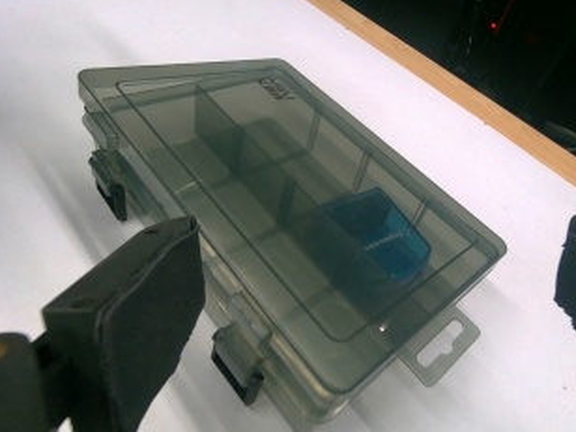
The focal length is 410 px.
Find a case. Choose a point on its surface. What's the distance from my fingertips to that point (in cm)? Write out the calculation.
Where the fingertips would meet: pixel (375, 231), depth: about 11.2 cm
Case: pixel (348, 253), depth: about 20.2 cm
Ahead = object depth - fingertip depth = 20.2 - 11.2 = 9.0 cm
Right of the fingertips: about -0.6 cm
Down from the fingertips: about 1.6 cm
Total distance = sqrt(ahead^2 + right^2 + down^2) = sqrt(9.0^2 + (-0.6)^2 + 1.6^2) = 9.2 cm
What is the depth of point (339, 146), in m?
0.275
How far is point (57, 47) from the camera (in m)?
0.309
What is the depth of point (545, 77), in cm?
143.2
